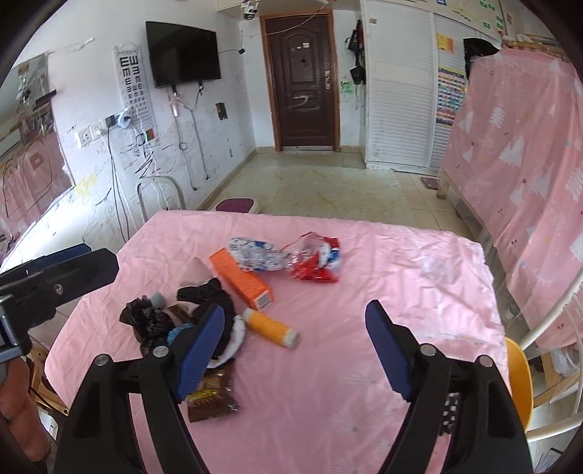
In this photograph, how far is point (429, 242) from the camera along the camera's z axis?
26.4 centimetres

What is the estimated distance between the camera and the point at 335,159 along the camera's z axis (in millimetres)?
2523

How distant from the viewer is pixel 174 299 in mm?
236

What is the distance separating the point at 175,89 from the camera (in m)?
1.161

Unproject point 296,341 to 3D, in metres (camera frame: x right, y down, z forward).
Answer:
(0.003, 0.084, 0.191)

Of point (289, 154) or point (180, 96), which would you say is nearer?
point (180, 96)

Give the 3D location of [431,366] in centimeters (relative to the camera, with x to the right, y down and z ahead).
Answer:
(4.7, 4.0, 5.8)

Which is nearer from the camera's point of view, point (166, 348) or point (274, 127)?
point (166, 348)

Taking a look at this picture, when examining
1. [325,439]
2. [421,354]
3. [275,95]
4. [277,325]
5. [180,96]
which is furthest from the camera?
[275,95]

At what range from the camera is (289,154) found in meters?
2.776

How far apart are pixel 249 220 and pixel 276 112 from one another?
282.1 centimetres

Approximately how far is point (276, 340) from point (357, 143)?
301.9 centimetres

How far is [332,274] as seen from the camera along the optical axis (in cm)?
23.8

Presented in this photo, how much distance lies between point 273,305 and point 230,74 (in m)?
2.664

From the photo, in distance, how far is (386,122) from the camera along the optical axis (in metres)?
1.921

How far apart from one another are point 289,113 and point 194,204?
6.004 ft

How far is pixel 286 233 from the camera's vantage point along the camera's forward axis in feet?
1.014

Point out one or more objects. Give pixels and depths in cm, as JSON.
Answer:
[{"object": "orange tube", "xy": [270, 326], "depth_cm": 19.0}, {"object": "pink-covered table", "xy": [383, 263], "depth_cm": 24.2}, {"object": "black crumpled bag", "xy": [146, 319], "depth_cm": 16.9}, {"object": "crumpled silver-blue wrapper", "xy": [255, 253], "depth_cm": 21.9}, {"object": "brown snack wrapper", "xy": [211, 396], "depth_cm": 13.7}, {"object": "orange box", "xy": [242, 279], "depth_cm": 22.4}]
